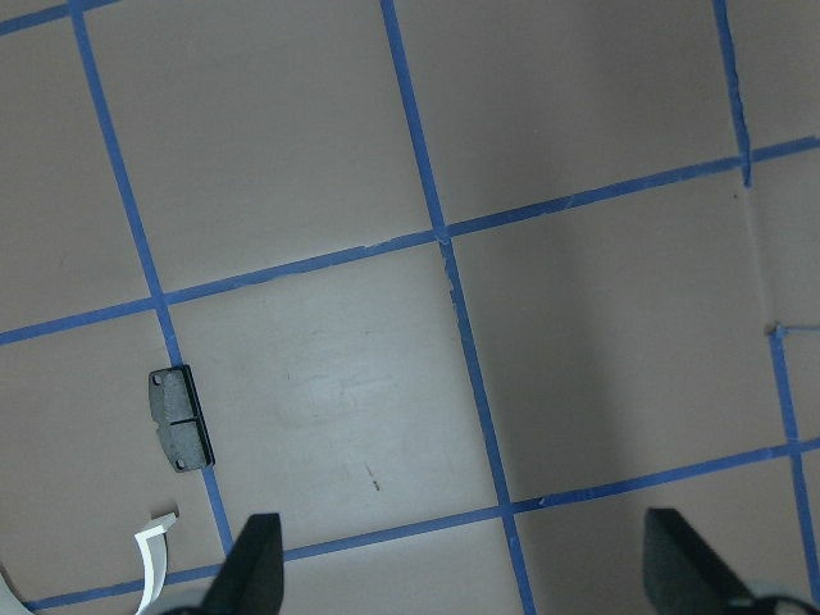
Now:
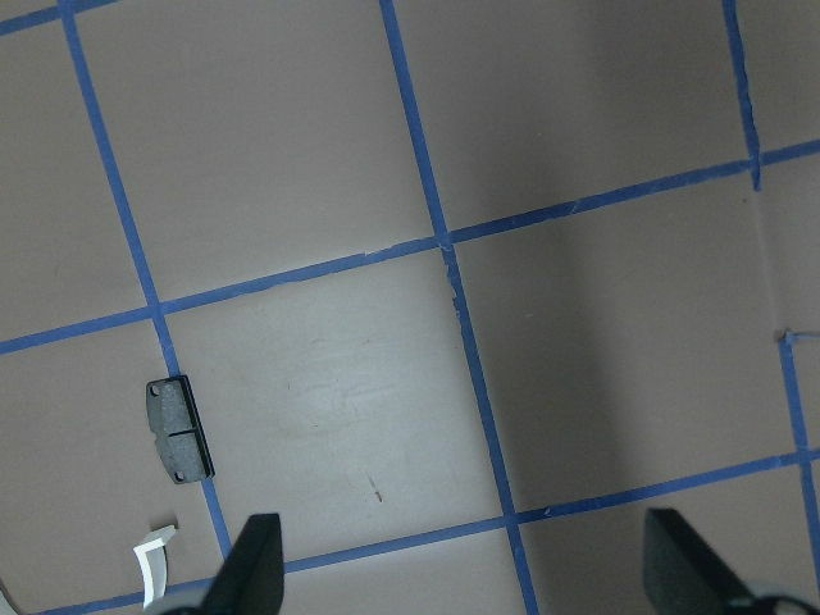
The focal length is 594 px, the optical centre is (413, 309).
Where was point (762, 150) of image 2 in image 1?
[753, 147]
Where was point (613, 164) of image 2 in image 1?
[607, 160]
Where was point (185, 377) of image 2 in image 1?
[187, 367]
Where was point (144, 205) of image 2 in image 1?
[148, 198]
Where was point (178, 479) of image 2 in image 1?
[179, 468]
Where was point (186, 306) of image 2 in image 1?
[189, 297]
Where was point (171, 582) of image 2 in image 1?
[170, 570]
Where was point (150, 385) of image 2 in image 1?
[152, 374]
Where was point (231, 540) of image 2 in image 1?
[231, 531]
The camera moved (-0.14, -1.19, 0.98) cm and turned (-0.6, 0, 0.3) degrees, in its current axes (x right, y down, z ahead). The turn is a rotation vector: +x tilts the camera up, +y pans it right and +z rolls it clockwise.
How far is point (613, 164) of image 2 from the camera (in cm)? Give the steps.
In image 1: (607, 160)
Lens distortion: small
Corrected for the turn = (607, 160) rotated by (0.6, 0, -0.3) degrees = (607, 152)
Parallax in y = 152 − 164 = -12 px
Pixels from centre = 152 − 309 = -157 px
Depth = (focal length × move down − pixels from centre × move ahead) ÷ parallax = (594 × (-1.19) − (-157) × 0.98) ÷ (-12) = (-706.86 − (-153.86)) ÷ (-12) = -553 ÷ (-12) = 46.1 cm
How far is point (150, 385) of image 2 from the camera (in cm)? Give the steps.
In image 1: (152, 374)
Lens distortion: small
Corrected for the turn = (152, 374) rotated by (0.6, 0, -0.3) degrees = (153, 369)
Parallax in y = 369 − 385 = -16 px
Pixels from centre = 369 − 309 = 60 px
Depth = (focal length × move down − pixels from centre × move ahead) ÷ parallax = (594 × (-1.19) − 60 × 0.98) ÷ (-16) = (-706.86 − 58.8) ÷ (-16) = -765.66 ÷ (-16) = 47.9 cm
